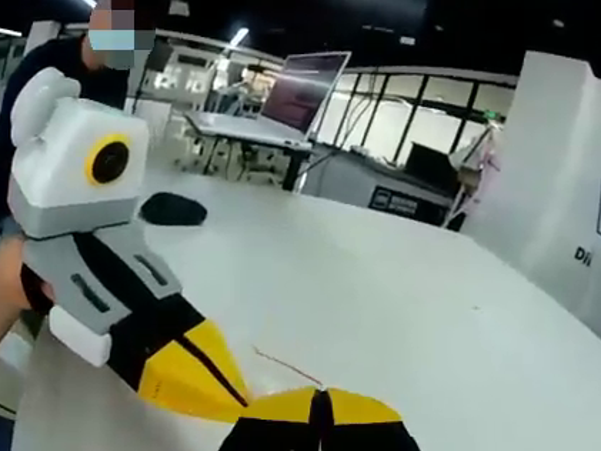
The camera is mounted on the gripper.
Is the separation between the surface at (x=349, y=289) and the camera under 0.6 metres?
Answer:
yes
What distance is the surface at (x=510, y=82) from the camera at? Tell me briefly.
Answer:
2.546 metres, roughly.
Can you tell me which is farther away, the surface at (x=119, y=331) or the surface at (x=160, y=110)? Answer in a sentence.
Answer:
The surface at (x=160, y=110), it's more distant.
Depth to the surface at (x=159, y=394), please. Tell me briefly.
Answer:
Roughly 0.105 metres.
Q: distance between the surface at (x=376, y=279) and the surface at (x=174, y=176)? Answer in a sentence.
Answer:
I'd say 0.494 metres.
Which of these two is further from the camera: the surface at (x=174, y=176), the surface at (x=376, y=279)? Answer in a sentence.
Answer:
The farther one is the surface at (x=174, y=176).
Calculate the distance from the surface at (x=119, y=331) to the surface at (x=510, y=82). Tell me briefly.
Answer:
Roughly 3.877 metres.
